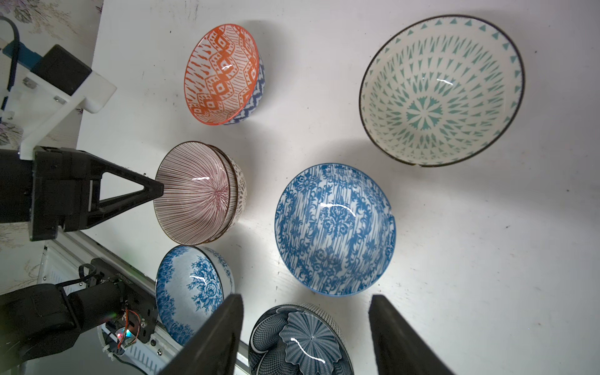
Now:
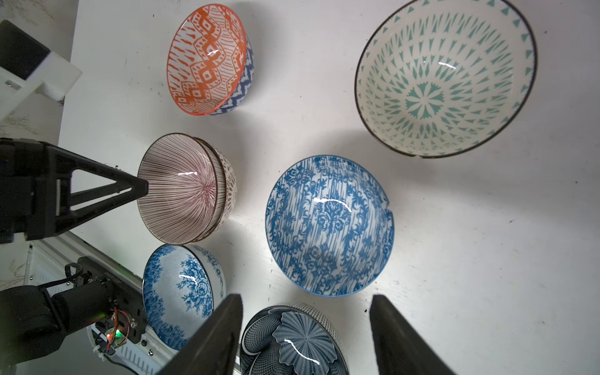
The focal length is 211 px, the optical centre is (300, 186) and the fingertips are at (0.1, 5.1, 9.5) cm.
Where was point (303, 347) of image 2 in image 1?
[308, 347]
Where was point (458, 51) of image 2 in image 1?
[455, 69]
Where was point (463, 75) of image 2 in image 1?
[460, 90]
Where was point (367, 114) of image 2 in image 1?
[370, 125]
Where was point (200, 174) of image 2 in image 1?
[212, 179]
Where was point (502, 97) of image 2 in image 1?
[495, 112]
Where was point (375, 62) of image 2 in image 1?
[378, 78]
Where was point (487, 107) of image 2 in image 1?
[482, 120]
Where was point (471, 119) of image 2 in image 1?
[467, 131]
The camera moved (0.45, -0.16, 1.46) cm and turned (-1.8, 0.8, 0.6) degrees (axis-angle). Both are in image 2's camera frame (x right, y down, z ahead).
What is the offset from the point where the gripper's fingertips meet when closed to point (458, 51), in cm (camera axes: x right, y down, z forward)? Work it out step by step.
In image 1: (455, 69)
Lens distortion: small
With the camera's turn undone = (455, 69) rotated by (1.8, -0.8, -0.6) degrees = (452, 60)
Shift in y = 60 - 51 = 9 px, too small to triangulate
Estimated depth: about 18.2 cm
Right of the camera: about 13.7 cm
Down from the camera: about -10.9 cm
From the fingertips = (right, down, depth) - fingertips = (13.7, -10.9, 18.2) - (0.1, 5.1, 9.5) = (13.6, -16.0, 8.7) cm
Would the fingertips close on that exact spot? no
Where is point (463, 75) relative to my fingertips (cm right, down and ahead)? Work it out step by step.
In image 1: (460, 90)
Lens distortion: small
With the camera's turn undone = (460, 90) rotated by (1.8, -0.8, -0.6) degrees = (457, 81)
Shift in x = 457 - 463 = -6 px, too small to triangulate
Estimated depth: about 18.9 cm
Right of the camera: about 14.7 cm
Down from the camera: about -9.3 cm
From the fingertips = (right, down, depth) - fingertips = (14.7, -9.3, 18.9) - (0.1, 5.1, 9.5) = (14.6, -14.4, 9.4) cm
Would the fingertips close on that exact spot? no
